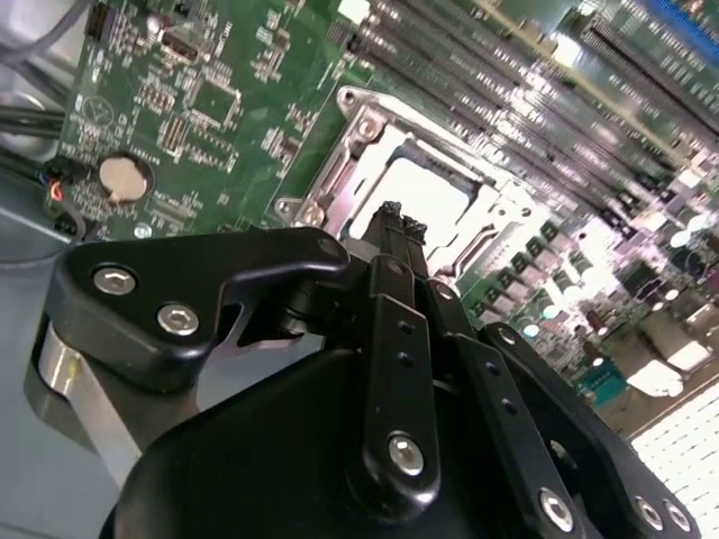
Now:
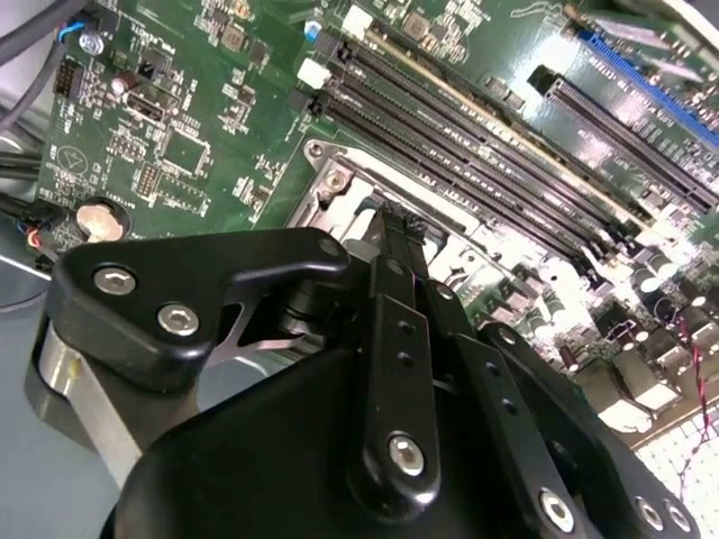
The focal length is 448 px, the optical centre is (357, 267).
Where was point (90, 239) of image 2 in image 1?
[111, 198]
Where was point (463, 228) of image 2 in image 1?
[493, 182]
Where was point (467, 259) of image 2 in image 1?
[498, 214]
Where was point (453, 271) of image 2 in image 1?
[482, 228]
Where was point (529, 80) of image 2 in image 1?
[563, 21]
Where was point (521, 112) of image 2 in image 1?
[554, 56]
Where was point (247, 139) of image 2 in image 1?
[279, 87]
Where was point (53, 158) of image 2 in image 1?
[78, 110]
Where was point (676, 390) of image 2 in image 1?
[708, 349]
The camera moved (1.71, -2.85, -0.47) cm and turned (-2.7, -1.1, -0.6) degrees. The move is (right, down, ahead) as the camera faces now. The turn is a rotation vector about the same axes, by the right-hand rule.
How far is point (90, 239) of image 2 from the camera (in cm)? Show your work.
In image 1: (111, 198)
Lens distortion: small
Without the rotation = (111, 198) rotated by (2.7, 1.1, 0.6) degrees = (121, 175)
Disparity in y = 175 - 239 = -64 px
Pixels from centre = 175 - 267 = -92 px
Depth = (focal length * move down - pixels from centre * move ahead) / disparity = (448 * (-2.85) - (-92) * (-0.47)) / (-64) = (-1276.8 - 43.24) / (-64) = -1320.04 / (-64) = 20.6 cm
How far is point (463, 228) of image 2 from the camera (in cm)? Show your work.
In image 1: (493, 182)
Lens distortion: small
Without the rotation = (493, 182) rotated by (2.7, 1.1, 0.6) degrees = (505, 161)
Disparity in y = 161 - 228 = -67 px
Pixels from centre = 161 - 267 = -106 px
Depth = (focal length * move down - pixels from centre * move ahead) / disparity = (448 * (-2.85) - (-106) * (-0.47)) / (-67) = (-1276.8 - 49.82) / (-67) = -1326.62 / (-67) = 19.8 cm
